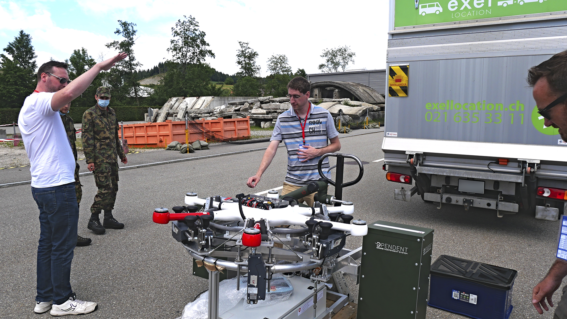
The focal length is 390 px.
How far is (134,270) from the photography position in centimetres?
442

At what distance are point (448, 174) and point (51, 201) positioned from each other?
16.0 ft

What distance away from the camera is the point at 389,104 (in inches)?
237

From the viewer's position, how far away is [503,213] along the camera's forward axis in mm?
5625

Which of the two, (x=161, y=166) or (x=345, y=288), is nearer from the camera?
(x=345, y=288)

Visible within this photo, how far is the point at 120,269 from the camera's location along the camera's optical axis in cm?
445

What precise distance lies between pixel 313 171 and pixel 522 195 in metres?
3.14

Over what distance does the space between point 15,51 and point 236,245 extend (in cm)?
7105

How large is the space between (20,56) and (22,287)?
68681mm

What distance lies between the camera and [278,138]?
14.3ft

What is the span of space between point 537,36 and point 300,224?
14.3 ft

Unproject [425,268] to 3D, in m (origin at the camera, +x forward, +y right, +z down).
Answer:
(2.91, 1.06, 0.82)

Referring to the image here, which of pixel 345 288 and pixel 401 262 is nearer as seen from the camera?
pixel 401 262

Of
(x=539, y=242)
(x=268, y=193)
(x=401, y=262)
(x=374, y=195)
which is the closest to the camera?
(x=401, y=262)

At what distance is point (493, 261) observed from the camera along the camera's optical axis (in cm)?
468

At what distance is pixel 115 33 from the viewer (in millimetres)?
58250

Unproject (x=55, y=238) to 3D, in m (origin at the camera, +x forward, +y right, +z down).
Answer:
(3.38, -1.98, 0.68)

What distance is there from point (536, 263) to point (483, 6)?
3.37 m

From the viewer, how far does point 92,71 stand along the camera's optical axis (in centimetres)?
295

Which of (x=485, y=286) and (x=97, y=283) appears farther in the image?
(x=97, y=283)

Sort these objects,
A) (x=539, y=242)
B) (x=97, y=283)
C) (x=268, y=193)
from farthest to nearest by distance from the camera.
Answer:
(x=539, y=242) > (x=97, y=283) > (x=268, y=193)

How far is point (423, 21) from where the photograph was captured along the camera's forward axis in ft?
18.5

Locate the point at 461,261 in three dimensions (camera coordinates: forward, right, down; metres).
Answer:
(3.86, 1.76, 1.01)
